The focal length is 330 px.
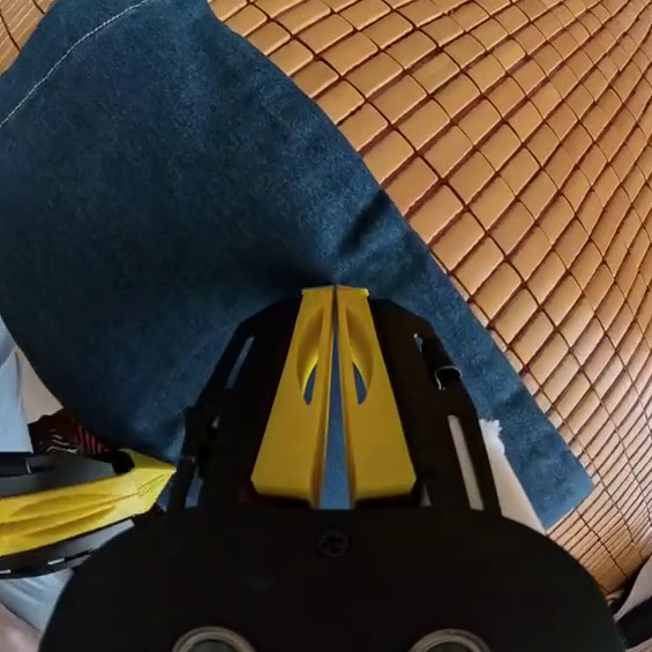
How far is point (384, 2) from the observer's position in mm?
171

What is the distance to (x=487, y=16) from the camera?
175 mm

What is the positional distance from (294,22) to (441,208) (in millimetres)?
174

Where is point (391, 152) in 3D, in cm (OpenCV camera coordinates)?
(4.2, -11.2, 18.9)

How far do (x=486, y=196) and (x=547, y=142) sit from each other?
86mm

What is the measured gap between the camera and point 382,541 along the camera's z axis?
4.8cm

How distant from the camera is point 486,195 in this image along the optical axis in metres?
0.200

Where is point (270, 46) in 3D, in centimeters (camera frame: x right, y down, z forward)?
(-4.0, -18.9, 16.9)

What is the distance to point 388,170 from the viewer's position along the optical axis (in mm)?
191

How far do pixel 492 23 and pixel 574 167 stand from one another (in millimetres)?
145

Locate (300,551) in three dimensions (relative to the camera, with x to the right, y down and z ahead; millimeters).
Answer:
(-4, 38, 47)

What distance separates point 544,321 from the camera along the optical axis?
219mm

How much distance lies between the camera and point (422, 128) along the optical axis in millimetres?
189

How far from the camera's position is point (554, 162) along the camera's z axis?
20.0 centimetres

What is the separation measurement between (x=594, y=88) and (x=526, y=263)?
0.682 ft

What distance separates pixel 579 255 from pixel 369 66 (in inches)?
8.62

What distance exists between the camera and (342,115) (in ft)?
0.595

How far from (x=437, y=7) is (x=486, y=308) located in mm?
249
